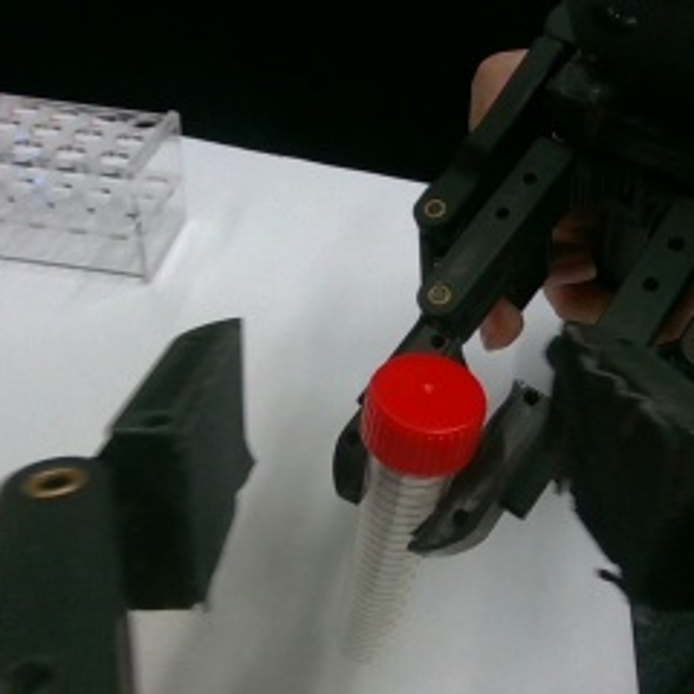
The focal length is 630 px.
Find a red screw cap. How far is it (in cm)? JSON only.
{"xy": [423, 403], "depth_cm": 10.8}
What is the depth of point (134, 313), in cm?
35.0
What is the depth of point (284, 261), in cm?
40.2
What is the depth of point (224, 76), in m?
0.902
